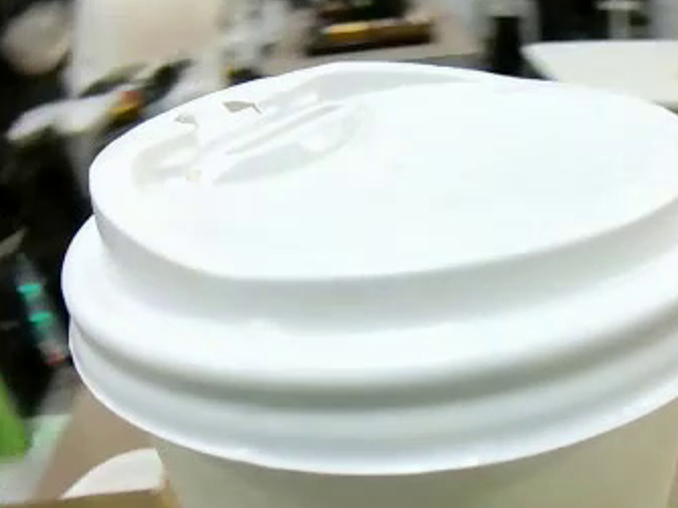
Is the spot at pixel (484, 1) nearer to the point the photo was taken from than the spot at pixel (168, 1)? No.
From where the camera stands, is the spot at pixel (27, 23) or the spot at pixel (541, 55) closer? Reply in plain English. The nearer one is the spot at pixel (27, 23).
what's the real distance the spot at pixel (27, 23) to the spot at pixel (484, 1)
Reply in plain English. 5.9 meters or so.
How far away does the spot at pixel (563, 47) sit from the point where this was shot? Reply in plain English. 1.8 meters, roughly.
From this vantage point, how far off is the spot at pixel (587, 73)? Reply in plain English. Its depth is about 1.6 meters.
